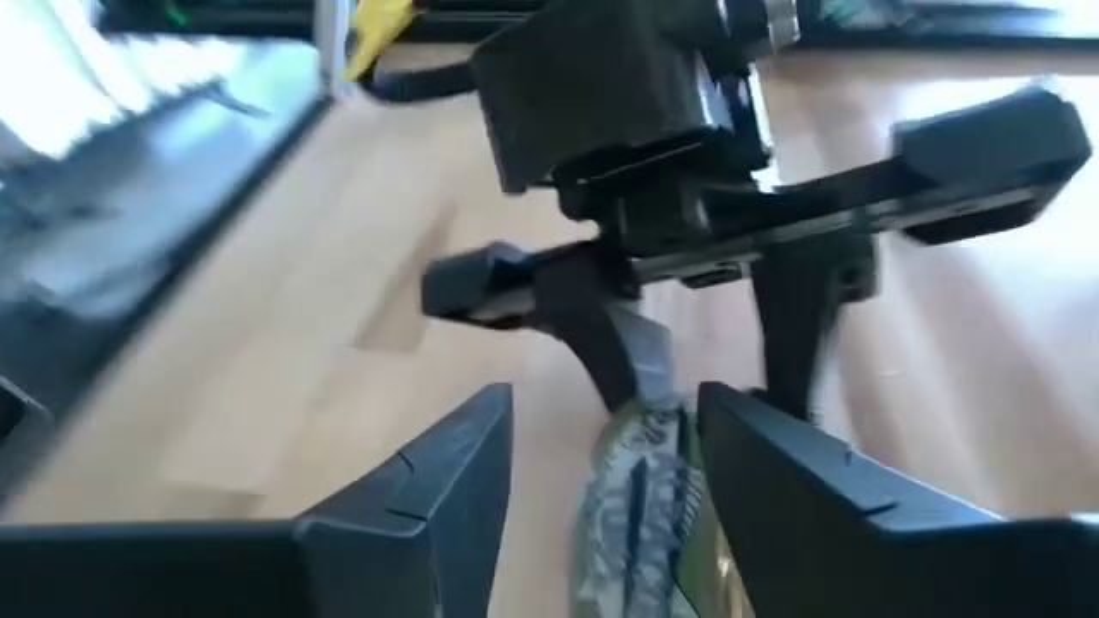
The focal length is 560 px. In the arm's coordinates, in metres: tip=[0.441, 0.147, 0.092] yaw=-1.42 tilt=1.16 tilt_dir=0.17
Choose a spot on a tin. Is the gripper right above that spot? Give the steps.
Tin: at (639, 490)
Going straight down, the gripper lands at: (614, 461)
Offset right in the picture ≈ 0.005 m
Offset up in the picture ≈ -0.008 m
Picture right, in the arm's axes = (cos(yaw), sin(yaw)) = (cos(-1.42), sin(-1.42)) = (0.150, -0.989)
Picture up, in the arm's axes = (-sin(yaw), cos(yaw)) = (0.989, 0.150)
Move = offset right × picture right + offset up × picture up = 0.005 × (0.150, -0.989) + (-0.008) × (0.989, 0.150) = (-0.007, -0.006) m
Target = tip + move = (0.441, 0.147) + (-0.007, -0.006) = (0.434, 0.141) m
Distance to move = √((-0.007)² + (-0.006)²) = 0.009 m
Lined up (within 0.02 m)? 0.009 < 0.02, so yes
